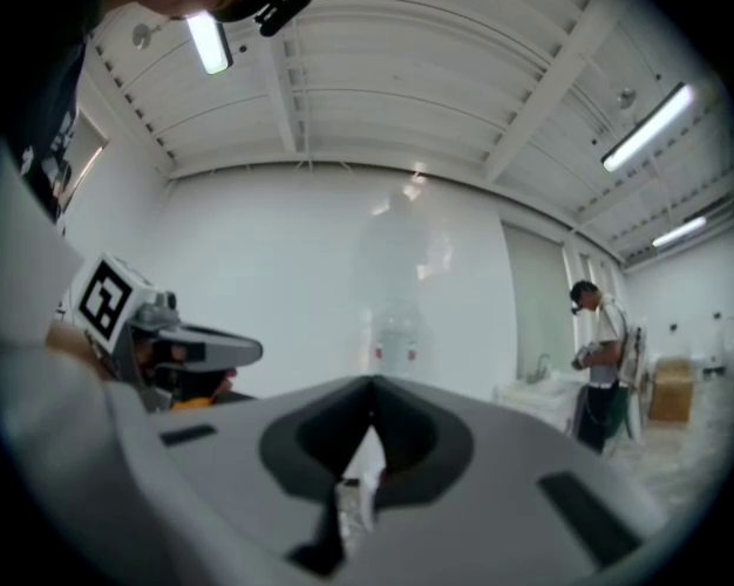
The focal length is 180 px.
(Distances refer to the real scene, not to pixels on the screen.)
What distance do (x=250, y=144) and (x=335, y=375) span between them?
240.6 cm

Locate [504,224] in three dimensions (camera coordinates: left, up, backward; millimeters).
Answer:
(-1672, 831, -1727)

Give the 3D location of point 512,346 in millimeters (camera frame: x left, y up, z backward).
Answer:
(-1241, -461, -1211)

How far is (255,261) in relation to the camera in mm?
1246

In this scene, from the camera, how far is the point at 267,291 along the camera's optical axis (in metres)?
1.201

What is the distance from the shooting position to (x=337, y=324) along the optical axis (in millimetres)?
1182

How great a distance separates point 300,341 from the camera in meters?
1.139

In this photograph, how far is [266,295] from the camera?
1.193 m

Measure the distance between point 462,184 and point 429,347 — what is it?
173.1 cm

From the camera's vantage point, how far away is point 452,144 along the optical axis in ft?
4.171

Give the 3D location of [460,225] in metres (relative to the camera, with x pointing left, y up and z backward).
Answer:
(-0.858, 0.621, -1.448)

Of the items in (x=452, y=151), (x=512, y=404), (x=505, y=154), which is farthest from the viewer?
(x=452, y=151)

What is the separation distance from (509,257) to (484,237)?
1.642ft

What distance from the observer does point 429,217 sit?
4.731 ft

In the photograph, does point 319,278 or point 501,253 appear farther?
point 501,253

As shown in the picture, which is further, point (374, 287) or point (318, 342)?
point (374, 287)

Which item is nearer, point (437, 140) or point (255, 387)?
point (255, 387)

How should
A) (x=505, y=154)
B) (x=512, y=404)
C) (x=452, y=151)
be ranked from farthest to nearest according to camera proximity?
(x=452, y=151), (x=505, y=154), (x=512, y=404)

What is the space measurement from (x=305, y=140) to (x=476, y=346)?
2296mm

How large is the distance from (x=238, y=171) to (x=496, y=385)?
3.266m

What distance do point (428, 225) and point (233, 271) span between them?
5.454 ft

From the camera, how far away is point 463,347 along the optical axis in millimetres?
1190

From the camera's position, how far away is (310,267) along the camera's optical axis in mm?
1264
